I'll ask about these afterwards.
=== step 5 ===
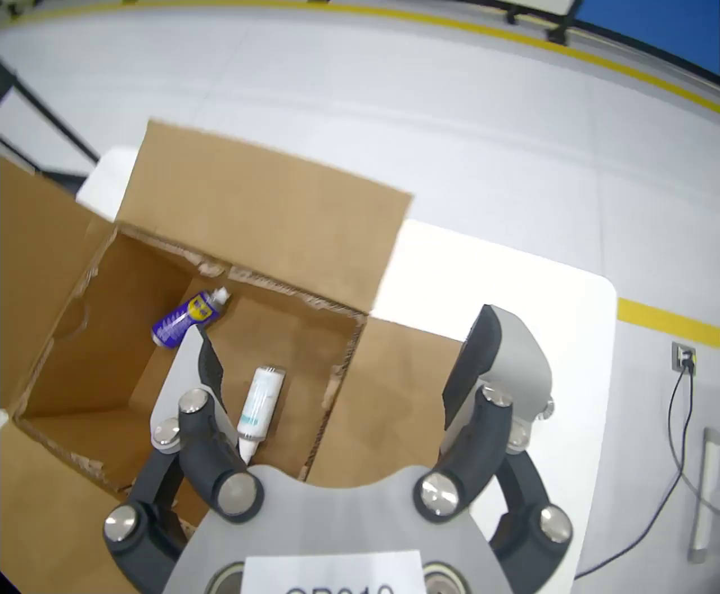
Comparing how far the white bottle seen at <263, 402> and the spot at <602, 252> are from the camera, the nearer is the white bottle seen at <263, 402>.
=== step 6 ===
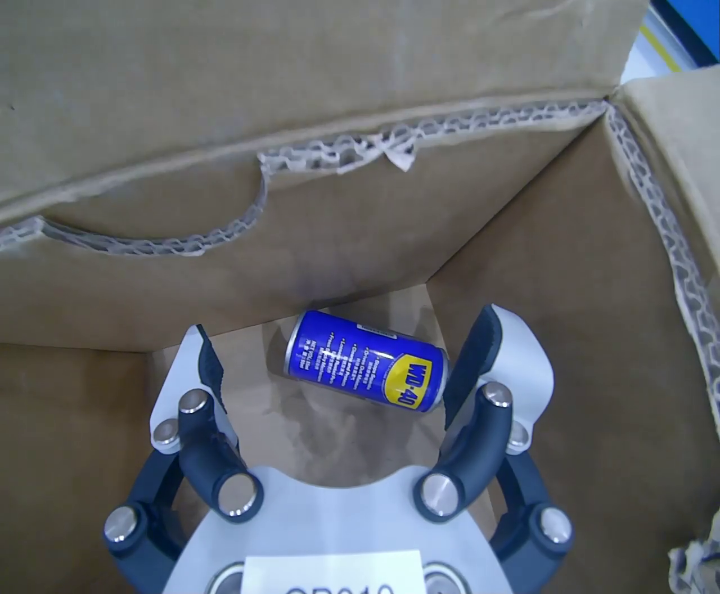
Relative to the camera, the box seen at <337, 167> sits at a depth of 2.7 inches.
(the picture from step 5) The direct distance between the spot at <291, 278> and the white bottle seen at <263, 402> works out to 7.1 inches.
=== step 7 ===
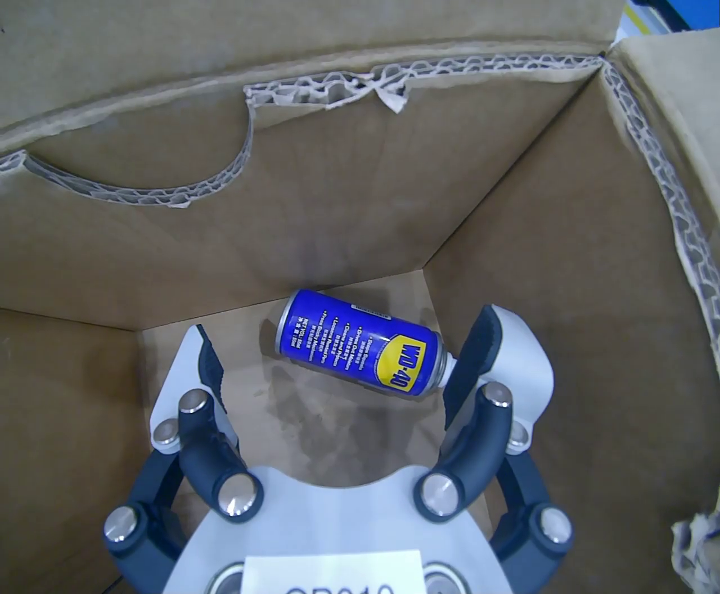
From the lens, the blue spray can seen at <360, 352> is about 6.0 inches away.
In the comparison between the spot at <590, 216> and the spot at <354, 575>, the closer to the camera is the spot at <354, 575>.
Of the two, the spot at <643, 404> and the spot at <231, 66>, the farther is the spot at <643, 404>.
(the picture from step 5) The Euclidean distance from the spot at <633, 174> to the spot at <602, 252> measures 21.5 inches.
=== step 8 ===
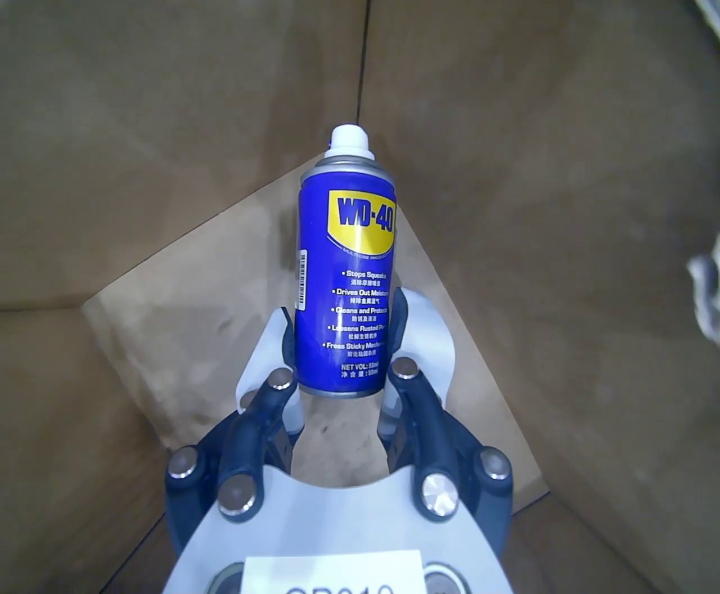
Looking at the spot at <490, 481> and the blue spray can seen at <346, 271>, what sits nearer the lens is the spot at <490, 481>.
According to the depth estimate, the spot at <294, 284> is 7.1 inches from the camera.
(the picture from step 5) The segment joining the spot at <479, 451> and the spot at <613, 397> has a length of 50.9 inches.
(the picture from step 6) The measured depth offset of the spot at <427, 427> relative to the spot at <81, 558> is 3.2 inches.
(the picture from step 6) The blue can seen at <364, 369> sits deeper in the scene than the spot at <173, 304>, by 1.2 inches.
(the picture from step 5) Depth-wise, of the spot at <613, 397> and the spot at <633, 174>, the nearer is the spot at <613, 397>.
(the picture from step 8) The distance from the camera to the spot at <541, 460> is 7.1 inches.
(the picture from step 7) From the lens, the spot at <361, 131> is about 2.9 inches away.
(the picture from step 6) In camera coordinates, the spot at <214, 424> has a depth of 3.0 inches.
